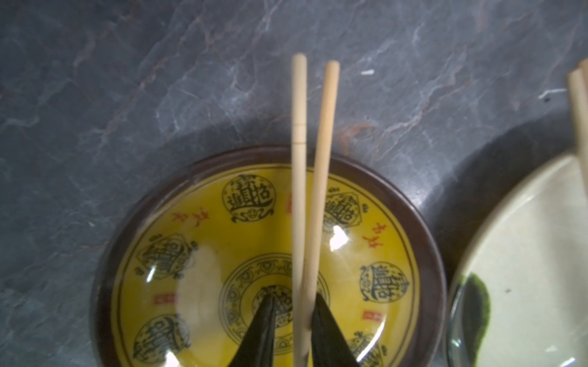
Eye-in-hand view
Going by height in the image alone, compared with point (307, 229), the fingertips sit lower.
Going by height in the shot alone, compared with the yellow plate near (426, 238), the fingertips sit lower.
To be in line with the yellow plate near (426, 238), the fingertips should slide 6 cm to the right.
